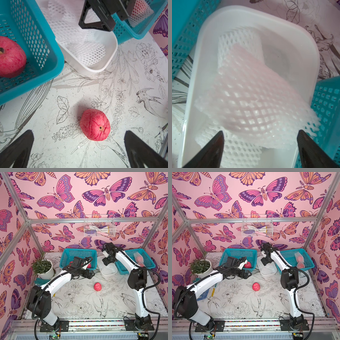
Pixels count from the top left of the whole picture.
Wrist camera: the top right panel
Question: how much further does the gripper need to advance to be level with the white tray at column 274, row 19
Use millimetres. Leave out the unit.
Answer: 78

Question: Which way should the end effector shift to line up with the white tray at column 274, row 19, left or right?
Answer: right

